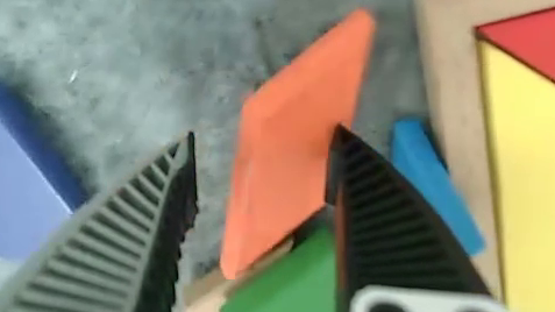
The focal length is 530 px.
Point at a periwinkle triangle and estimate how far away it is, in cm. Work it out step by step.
Location: (5, 189)
Endpoints: (12, 258), (33, 111)
Size in the image = √((33 - 12)² + (258 - 111)²) = 148 px
True size ≈ 3.5 cm
Depth = focal length · true size / size in the image = 530 · 3.5 / 148 = 12.5 cm
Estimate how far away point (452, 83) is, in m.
0.108
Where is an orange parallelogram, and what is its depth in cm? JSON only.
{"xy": [289, 97], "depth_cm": 10.1}
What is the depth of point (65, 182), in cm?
11.9
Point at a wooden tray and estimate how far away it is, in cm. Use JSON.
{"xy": [445, 72], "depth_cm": 10.7}
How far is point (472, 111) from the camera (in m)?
0.111
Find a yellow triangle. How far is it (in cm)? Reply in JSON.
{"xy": [545, 189], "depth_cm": 11.6}
